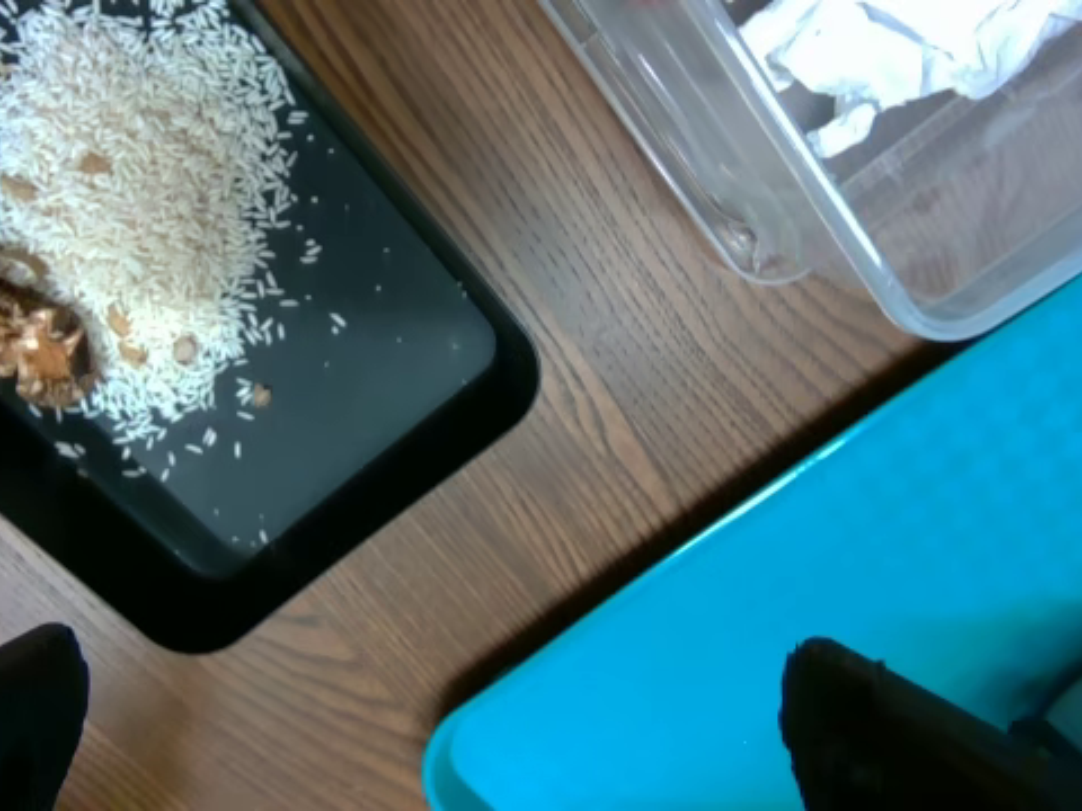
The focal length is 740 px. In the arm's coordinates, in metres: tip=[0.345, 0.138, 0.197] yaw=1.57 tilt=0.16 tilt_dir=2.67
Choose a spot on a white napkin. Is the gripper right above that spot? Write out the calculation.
White napkin: at (873, 52)
Where the gripper would land: (400, 334)
Error right in the picture ≈ 0.148 m
Error up in the picture ≈ 0.099 m
Picture right, in the arm's axes = (cos(yaw), sin(yaw)) = (cos(1.57), sin(1.57)) = (0.001, 1.000)
Picture up, in the arm's axes = (-sin(yaw), cos(yaw)) = (-1.000, 0.001)
Move = error right * picture right + error up * picture up = 0.148 * (0.001, 1.000) + 0.099 * (-1.000, 0.001) = (-0.099, 0.148) m
New position = tip + move = (0.345, 0.138) + (-0.099, 0.148) = (0.246, 0.286) m
Length of the move = sqrt((-0.099)^2 + 0.148^2) = 0.178 m
Lined up (within 0.02 m)? 0.178 >= 0.02, so no
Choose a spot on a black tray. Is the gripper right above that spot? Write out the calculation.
Black tray: at (402, 393)
Where the gripper would land: (400, 334)
Error right in the picture ≈ 0.000 m
Error up in the picture ≈ -0.024 m
Picture right, in the arm's axes = (cos(yaw), sin(yaw)) = (cos(1.57), sin(1.57)) = (0.001, 1.000)
Picture up, in the arm's axes = (-sin(yaw), cos(yaw)) = (-1.000, 0.001)
Move = error right * picture right + error up * picture up = 0.000 * (0.001, 1.000) + (-0.024) * (-1.000, 0.001) = (0.024, 0.000) m
New position = tip + move = (0.345, 0.138) + (0.024, 0.000) = (0.369, 0.138) m
Length of the move = sqrt(0.024^2 + 0.000^2) = 0.024 m
Lined up (within 0.02 m)? 0.024 >= 0.02, so no
